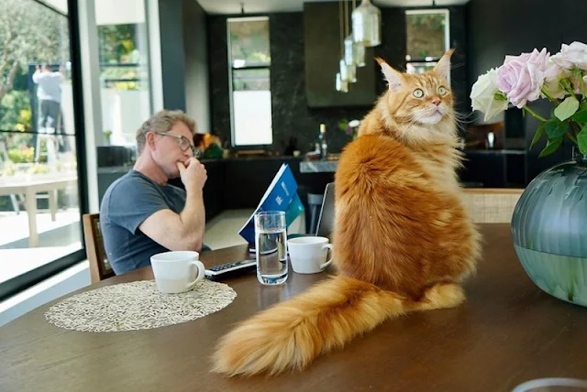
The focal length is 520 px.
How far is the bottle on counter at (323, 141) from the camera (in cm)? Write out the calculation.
Edge pixels: (321, 123), (324, 159)
Real span ≈ 39.5 cm
Apparent span = sqrt((324 - 321)^2 + (159 - 123)^2) = 36 px
Distance = focal length * real span / apparent span = 520 * 39.5 / 36 = 570.6 cm
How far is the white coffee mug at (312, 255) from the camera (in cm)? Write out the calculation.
Edge pixels: (287, 250), (332, 250)
Real span ≈ 9.8 cm
Apparent span = 332 - 287 = 45 px
Distance = focal length * real span / apparent span = 520 * 9.8 / 45 = 113.2 cm
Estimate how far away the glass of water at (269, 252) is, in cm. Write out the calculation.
Edge pixels: (269, 211), (273, 285)
Real span ≈ 15.5 cm
Apparent span = sqrt((273 - 269)^2 + (285 - 211)^2) = 74 px
Distance = focal length * real span / apparent span = 520 * 15.5 / 74 = 108.9 cm
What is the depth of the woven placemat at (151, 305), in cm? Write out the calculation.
Edge pixels: (44, 315), (236, 295)
Real span ≈ 34.9 cm
Apparent span = sqrt((236 - 44)^2 + (315 - 295)^2) = 193 px
Distance = focal length * real span / apparent span = 520 * 34.9 / 193 = 94.0 cm
